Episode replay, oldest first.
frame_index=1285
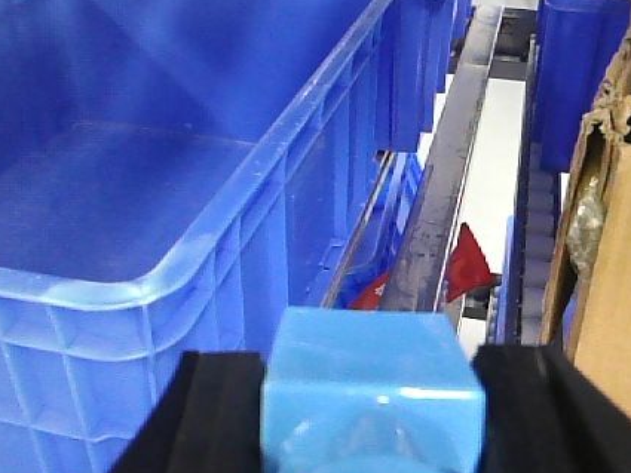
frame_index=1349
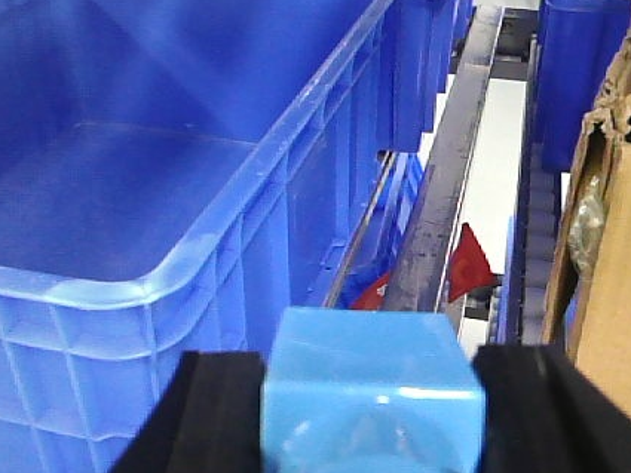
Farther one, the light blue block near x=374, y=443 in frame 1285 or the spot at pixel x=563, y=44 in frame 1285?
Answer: the spot at pixel x=563, y=44 in frame 1285
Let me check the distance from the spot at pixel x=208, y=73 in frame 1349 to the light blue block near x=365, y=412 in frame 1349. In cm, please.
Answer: 60.1 centimetres
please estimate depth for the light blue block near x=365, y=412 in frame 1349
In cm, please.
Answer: 9.5 centimetres
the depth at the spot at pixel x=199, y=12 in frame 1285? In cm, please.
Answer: 62.8 centimetres
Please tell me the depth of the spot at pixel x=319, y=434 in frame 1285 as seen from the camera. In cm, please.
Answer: 9.4 centimetres
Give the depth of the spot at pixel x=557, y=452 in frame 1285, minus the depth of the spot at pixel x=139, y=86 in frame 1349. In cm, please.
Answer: -60.1 centimetres
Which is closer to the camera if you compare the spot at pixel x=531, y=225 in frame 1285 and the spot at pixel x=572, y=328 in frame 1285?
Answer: the spot at pixel x=572, y=328 in frame 1285
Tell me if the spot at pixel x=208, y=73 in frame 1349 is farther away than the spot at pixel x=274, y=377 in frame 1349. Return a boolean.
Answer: true
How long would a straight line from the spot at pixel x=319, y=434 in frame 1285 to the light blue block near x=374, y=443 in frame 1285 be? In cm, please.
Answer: 0.7 centimetres
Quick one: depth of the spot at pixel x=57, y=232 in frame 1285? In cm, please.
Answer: 57.1 centimetres
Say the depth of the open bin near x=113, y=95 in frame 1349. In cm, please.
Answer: 69.9 centimetres
